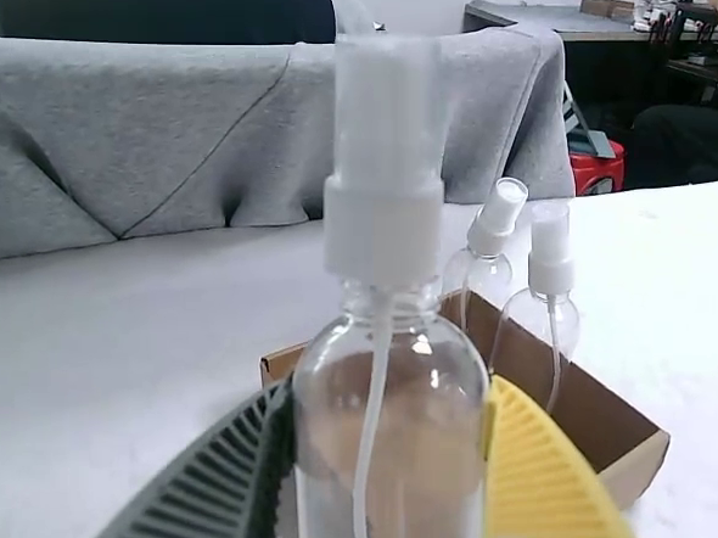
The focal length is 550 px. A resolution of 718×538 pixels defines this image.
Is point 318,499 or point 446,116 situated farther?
point 446,116

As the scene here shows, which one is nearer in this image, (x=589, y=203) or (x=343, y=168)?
(x=343, y=168)

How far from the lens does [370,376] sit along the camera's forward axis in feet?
0.344

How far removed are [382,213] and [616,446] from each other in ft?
0.857

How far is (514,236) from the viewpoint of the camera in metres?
0.539

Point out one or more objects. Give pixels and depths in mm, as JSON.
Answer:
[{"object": "held bottle", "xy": [387, 435], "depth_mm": 105}, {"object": "cardboard box", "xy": [579, 408], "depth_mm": 308}]

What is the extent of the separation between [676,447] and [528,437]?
0.276 m

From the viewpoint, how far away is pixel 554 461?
0.101 m

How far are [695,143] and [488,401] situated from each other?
4.598 feet

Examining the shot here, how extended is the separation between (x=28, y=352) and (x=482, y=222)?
0.321m

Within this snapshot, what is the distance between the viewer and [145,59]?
314mm

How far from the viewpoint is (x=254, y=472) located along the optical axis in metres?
0.096

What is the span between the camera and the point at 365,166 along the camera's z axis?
9.2cm

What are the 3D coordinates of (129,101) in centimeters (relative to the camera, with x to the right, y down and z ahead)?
(-13.6, -9.9, 33.0)

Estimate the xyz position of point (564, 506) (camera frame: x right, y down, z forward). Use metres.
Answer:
(0.034, 0.040, 0.091)

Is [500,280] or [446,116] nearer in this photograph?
[500,280]

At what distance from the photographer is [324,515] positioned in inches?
4.63

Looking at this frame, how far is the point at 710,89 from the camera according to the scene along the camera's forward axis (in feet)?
4.304
